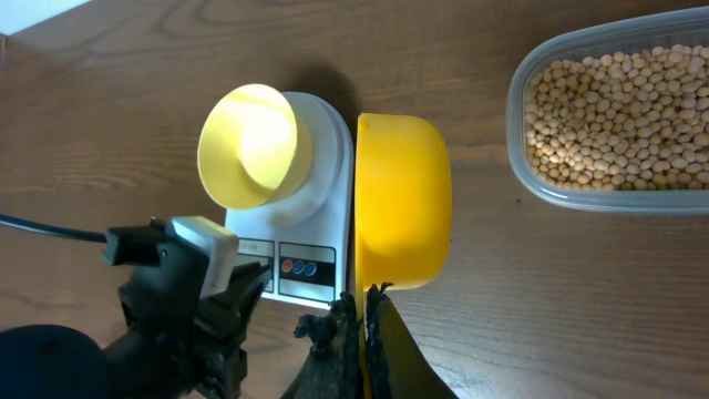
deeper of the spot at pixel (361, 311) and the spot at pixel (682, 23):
the spot at pixel (682, 23)
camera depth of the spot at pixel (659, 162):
22.6 centimeters
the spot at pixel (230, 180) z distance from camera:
36.6 centimeters
